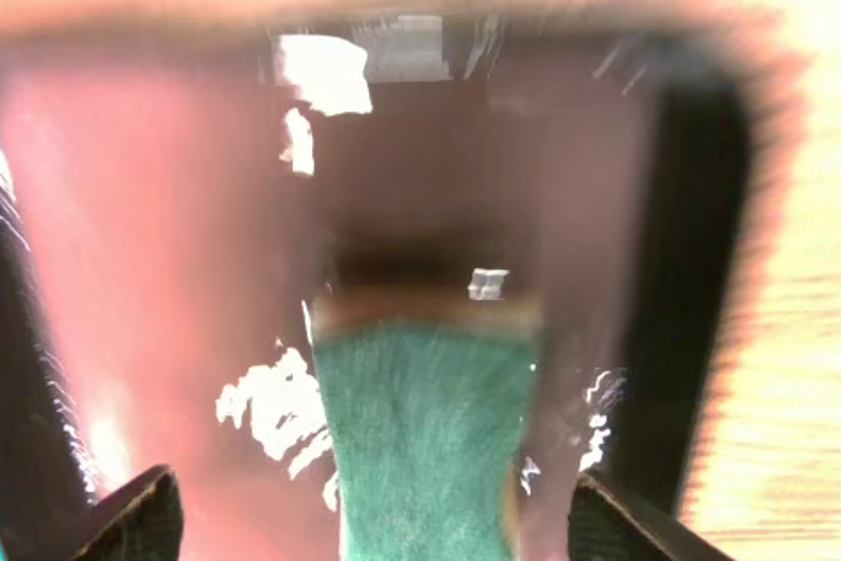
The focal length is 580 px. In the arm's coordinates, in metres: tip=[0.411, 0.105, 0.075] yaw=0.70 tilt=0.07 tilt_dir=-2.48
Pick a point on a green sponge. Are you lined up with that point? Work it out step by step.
Green sponge: pixel (423, 384)
Spot straight below the gripper: (392, 296)
Gap right in the picture ~ 0.009 m
Gap up in the picture ~ -0.016 m
Picture right, in the arm's axes = (cos(yaw), sin(yaw)) = (cos(0.70), sin(0.70)) = (0.765, 0.644)
Picture up, in the arm's axes = (-sin(yaw), cos(yaw)) = (-0.644, 0.765)
Move = gap right * picture right + gap up * picture up = 0.009 * (0.765, 0.644) + (-0.016) * (-0.644, 0.765) = (0.017, -0.006) m
Target = tip + move = (0.411, 0.105) + (0.017, -0.006) = (0.428, 0.099) m
Length of the move = sqrt(0.017**2 + (-0.006)**2) = 0.018 m
Lined up (within 0.02 m)? 0.018 < 0.02, so yes
